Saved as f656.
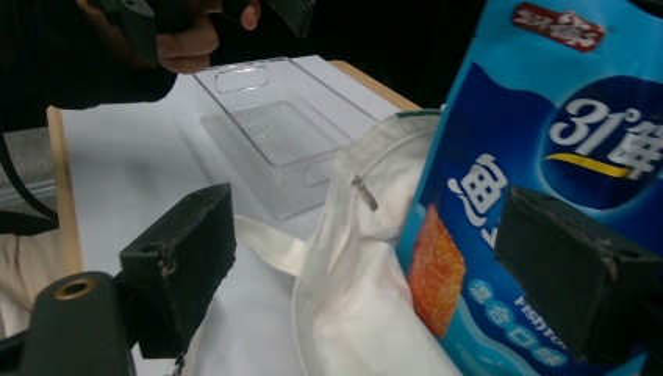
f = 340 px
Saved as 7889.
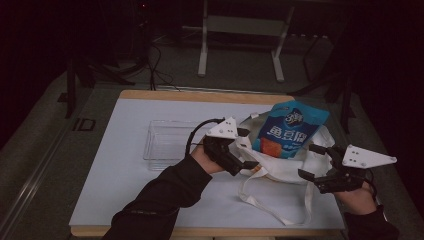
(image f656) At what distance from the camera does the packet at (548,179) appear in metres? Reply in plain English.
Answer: Looks like 0.179 m.
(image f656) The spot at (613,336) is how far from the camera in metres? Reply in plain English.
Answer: 0.065 m, roughly.
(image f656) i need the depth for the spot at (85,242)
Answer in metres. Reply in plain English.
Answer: Maybe 0.332 m.
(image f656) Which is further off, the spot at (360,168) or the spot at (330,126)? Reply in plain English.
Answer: The spot at (330,126) is the farther one.
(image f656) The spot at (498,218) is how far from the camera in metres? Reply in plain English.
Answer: Around 0.198 m.
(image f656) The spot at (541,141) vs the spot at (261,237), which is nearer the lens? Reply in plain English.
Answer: The spot at (541,141), by the look of it.
